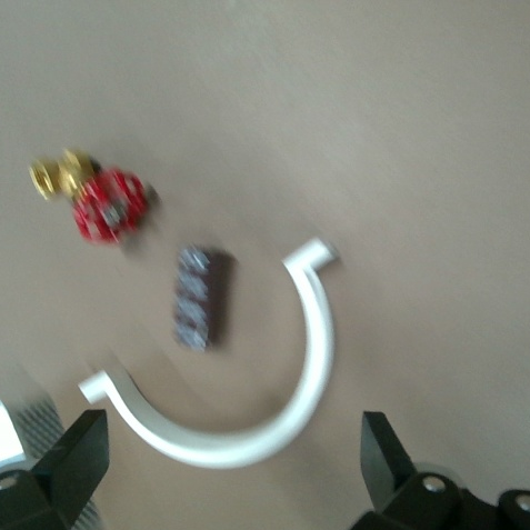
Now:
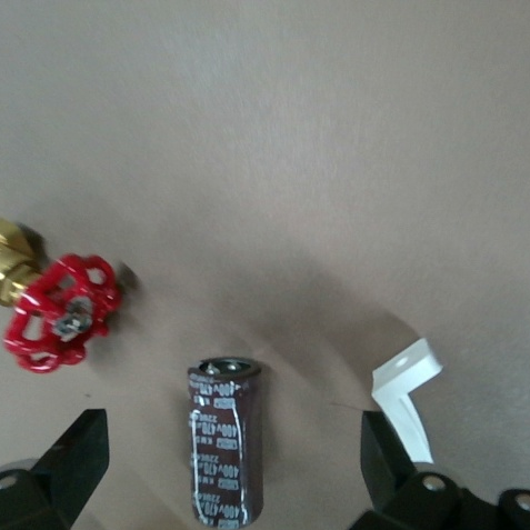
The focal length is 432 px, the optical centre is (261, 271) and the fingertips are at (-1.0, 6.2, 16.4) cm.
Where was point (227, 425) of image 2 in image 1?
[201, 284]
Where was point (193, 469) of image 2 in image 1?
[178, 310]
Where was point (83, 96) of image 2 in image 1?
[135, 73]
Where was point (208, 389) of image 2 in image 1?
[192, 260]
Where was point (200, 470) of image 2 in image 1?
[180, 309]
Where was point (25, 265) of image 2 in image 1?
[89, 177]
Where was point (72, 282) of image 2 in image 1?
[116, 186]
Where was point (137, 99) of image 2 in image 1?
[168, 78]
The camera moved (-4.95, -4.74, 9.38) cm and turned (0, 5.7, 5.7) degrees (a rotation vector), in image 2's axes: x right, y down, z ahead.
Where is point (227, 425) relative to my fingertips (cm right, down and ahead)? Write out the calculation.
In image 1: (201, 284)
Lens distortion: small
Corrected for the turn = (201, 284) rotated by (0, -5.7, -5.7) degrees = (158, 292)
Parallax in y = 292 - 425 = -133 px
Pixels from centre = 292 - 271 = 21 px
Depth = (focal length * move down - pixels from centre * move ahead) / parallax = (432 * (-4.74) - 21 * 9.38) / (-133) = (-2047.68 - 196.98) / (-133) = -2244.66 / (-133) = 16.9 cm
Right of the camera = (x - centre x) * depth / focal length = (227 - 261) * 16.9 / 432 = -1.3 cm
Down from the camera = (y - centre y) * depth / focal length = (425 - 271) * 16.9 / 432 = 6.0 cm
Offset = (right, down, depth) - fingertips = (-1.3, 6.0, 16.9) - (-1.0, 6.2, 16.4) = (-0.3, -0.2, 0.5) cm
Between the fingers? yes
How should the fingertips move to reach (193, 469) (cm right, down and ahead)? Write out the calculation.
In image 1: (178, 310)
Lens distortion: small
Corrected for the turn = (178, 310) rotated by (0, -5.7, -5.7) degrees = (137, 321)
Parallax in y = 321 - 469 = -148 px
Pixels from centre = 321 - 271 = 50 px
Depth = (focal length * move down - pixels from centre * move ahead) / parallax = (432 * (-4.74) - 50 * 9.38) / (-148) = (-2047.68 - 469) / (-148) = -2516.68 / (-148) = 17.0 cm
Right of the camera = (x - centre x) * depth / focal length = (193 - 261) * 17.0 / 432 = -2.7 cm
Down from the camera = (y - centre y) * depth / focal length = (469 - 271) * 17.0 / 432 = 7.8 cm
Offset = (right, down, depth) - fingertips = (-2.7, 7.8, 17.0) - (-1.0, 6.2, 16.4) = (-1.7, 1.6, 0.6) cm
Between the fingers? maybe
